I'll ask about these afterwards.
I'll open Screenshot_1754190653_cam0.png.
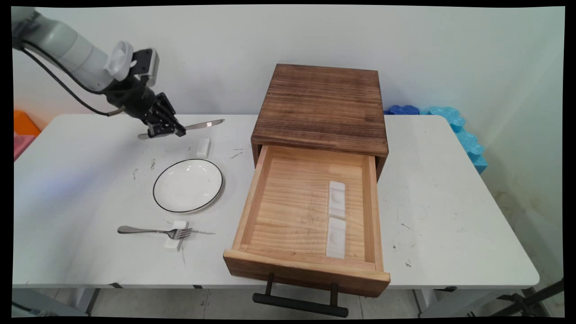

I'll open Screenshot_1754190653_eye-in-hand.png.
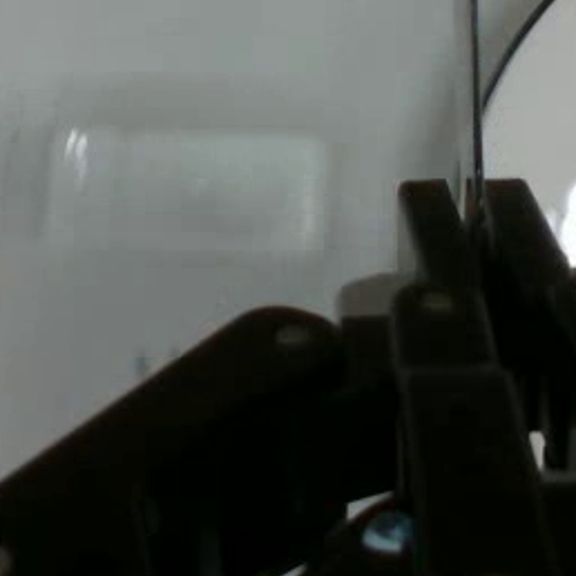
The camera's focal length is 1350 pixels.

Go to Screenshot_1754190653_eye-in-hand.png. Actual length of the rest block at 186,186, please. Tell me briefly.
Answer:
Lengthwise, the rest block at 186,186 comes in at around 7.8 cm.
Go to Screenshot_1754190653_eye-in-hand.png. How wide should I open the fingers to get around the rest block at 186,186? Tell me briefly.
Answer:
The real width of the rest block at 186,186 is roughly 3.2 cm.
